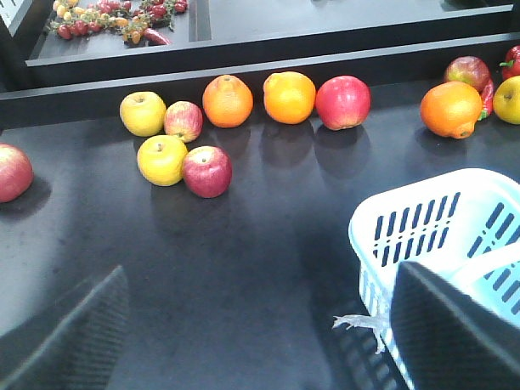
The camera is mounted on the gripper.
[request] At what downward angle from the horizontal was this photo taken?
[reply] about 49 degrees
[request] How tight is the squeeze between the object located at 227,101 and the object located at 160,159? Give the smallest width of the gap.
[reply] about 9.3 cm
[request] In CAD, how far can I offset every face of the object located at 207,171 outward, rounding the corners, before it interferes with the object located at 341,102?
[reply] about 18.6 cm
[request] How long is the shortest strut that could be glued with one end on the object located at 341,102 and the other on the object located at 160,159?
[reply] about 23.2 cm
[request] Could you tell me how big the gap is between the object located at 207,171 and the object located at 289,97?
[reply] about 14.0 cm
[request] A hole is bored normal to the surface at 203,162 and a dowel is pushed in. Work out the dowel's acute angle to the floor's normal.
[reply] about 9 degrees
